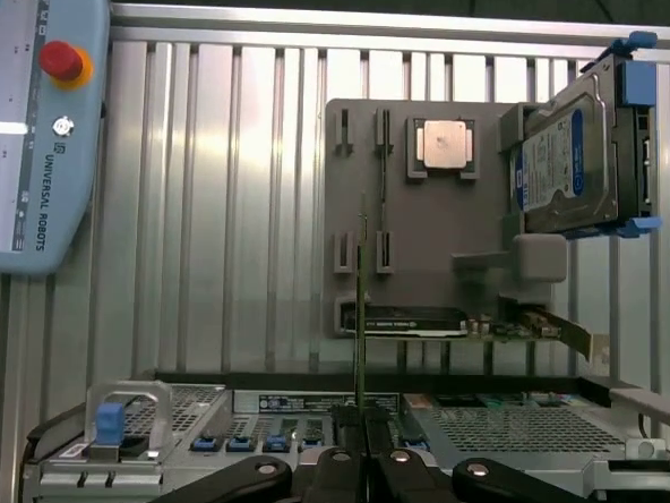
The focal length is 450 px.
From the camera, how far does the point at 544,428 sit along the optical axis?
302 millimetres

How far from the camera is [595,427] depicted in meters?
0.304

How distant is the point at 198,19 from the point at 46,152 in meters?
0.181

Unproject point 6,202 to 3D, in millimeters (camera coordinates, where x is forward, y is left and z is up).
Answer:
(371, 275, 41)

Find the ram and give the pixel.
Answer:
(363, 270)

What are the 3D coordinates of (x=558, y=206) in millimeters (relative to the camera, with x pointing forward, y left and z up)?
(320, -162, 32)

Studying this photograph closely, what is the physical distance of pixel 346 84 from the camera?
416 mm

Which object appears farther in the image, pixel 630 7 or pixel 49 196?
pixel 630 7

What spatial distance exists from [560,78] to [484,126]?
93 mm

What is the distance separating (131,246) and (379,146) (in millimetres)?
239

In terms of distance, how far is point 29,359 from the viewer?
39.2 cm

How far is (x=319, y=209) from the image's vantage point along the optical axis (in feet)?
1.343

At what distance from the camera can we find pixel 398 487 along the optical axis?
9.2cm

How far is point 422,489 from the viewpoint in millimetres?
90

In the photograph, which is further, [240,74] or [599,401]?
[240,74]

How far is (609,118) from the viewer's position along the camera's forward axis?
0.870 feet

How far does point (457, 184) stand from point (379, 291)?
0.398 ft

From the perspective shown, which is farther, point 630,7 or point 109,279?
point 630,7
